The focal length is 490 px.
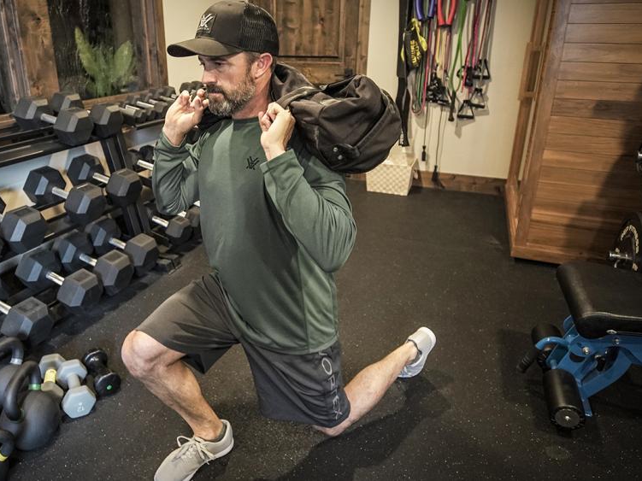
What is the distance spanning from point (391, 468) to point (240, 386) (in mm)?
649

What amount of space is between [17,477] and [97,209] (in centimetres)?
118

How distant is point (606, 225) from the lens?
2.68 metres

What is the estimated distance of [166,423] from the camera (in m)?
1.69

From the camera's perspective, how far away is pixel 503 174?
13.7 ft

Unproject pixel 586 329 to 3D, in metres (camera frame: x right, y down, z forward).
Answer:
(0.85, 0.29, 1.62)

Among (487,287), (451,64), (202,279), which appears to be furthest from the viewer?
(451,64)

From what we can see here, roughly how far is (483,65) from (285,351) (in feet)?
10.9

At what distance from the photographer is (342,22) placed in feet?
13.5

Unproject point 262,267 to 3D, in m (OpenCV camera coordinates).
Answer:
(-0.16, 0.08, 1.33)

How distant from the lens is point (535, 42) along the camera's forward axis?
11.1ft

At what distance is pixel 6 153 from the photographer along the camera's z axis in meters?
2.01

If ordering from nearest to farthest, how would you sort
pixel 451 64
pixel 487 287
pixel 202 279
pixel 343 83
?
pixel 343 83, pixel 202 279, pixel 487 287, pixel 451 64

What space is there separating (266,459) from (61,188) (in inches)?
64.1

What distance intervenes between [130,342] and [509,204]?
3008mm

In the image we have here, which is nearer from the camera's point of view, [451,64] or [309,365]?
[309,365]

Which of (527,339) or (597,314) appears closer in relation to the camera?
(597,314)

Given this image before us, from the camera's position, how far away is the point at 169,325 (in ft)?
4.51

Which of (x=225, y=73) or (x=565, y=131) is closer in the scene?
(x=225, y=73)

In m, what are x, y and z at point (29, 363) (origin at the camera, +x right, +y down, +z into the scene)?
(-1.01, 0.43, 1.64)

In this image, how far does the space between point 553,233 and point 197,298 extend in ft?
7.07

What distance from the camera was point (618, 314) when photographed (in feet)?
5.20

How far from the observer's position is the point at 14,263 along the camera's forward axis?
7.75 ft
